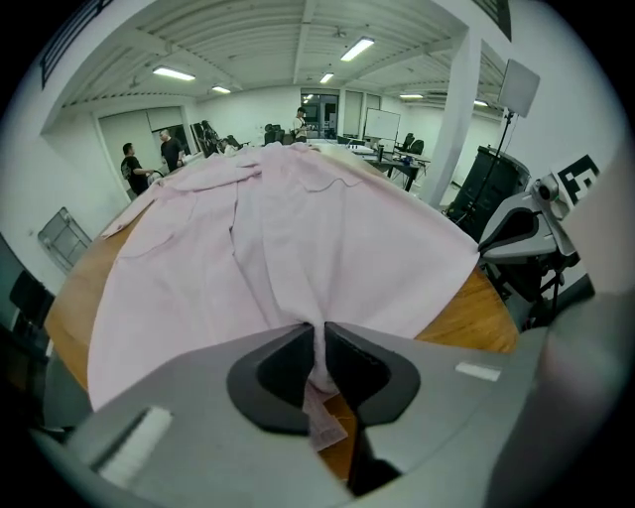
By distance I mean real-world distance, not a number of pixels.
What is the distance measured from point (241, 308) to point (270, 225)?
0.117 m

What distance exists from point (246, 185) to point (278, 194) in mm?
112

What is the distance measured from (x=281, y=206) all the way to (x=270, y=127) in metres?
3.885

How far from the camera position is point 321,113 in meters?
4.731

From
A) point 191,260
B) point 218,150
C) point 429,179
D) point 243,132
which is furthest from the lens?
point 243,132

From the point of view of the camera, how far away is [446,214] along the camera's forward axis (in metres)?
1.466

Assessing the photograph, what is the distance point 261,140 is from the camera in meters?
4.774

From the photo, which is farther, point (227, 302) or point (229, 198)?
point (229, 198)

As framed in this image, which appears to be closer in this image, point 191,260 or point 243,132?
point 191,260

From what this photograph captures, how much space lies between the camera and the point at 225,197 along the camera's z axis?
261 mm

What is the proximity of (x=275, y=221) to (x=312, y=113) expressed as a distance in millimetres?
7087

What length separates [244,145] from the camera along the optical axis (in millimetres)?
4374

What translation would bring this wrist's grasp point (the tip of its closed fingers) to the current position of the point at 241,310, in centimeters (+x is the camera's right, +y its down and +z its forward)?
(-7.2, -0.2, 0.8)

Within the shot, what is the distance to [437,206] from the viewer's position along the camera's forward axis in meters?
1.624

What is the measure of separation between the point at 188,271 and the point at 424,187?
230.5cm

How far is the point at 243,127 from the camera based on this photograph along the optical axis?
4.314 meters

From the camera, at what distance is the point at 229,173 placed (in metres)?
0.382

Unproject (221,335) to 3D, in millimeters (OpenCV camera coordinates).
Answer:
(-80, 73, 107)

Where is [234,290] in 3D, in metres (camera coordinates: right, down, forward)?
(-0.075, 0.037, 0.129)

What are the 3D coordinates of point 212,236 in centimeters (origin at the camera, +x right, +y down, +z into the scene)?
(-13.5, -1.9, 17.5)

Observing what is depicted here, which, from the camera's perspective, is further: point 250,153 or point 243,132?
point 243,132

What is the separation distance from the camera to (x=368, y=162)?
1.319 metres

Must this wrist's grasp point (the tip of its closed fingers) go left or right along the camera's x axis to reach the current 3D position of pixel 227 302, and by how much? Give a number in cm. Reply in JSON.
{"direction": "left", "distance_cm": 8.7}

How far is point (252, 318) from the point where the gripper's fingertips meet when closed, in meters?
0.061

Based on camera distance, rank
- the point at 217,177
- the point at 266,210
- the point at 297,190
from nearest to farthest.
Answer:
the point at 266,210 < the point at 297,190 < the point at 217,177

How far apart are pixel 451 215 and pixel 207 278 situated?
216.2 cm
